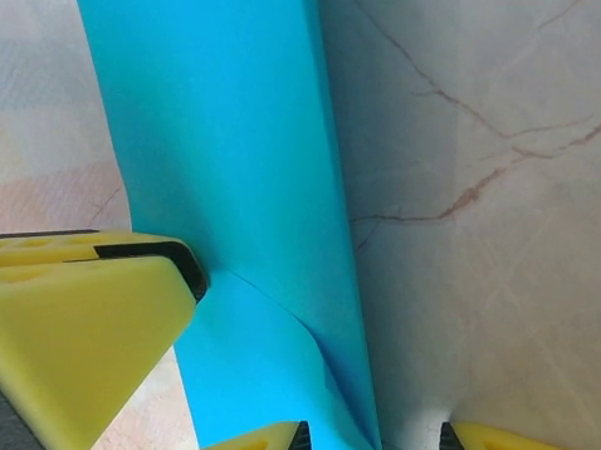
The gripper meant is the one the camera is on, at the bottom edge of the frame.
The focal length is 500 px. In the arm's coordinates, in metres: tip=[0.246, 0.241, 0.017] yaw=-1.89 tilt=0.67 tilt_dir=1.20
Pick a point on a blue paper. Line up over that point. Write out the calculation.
Blue paper: at (206, 53)
Where the gripper would land: (401, 420)
Error right in the image ≈ -0.043 m
Error up in the image ≈ 0.068 m
Image right, in the arm's axes = (cos(yaw), sin(yaw)) = (cos(-1.89), sin(-1.89)) = (-0.314, -0.949)
Image up, in the arm's axes = (-sin(yaw), cos(yaw)) = (0.949, -0.314)
Move = error right × image right + error up × image up = -0.043 × (-0.314, -0.949) + 0.068 × (0.949, -0.314) = (0.078, 0.019) m
New position = tip + move = (0.246, 0.241) + (0.078, 0.019) = (0.324, 0.260) m
Distance to move = √(0.078² + 0.019²) = 0.080 m
Already lined up (within 0.02 m)? 0.080 ≥ 0.02, so no
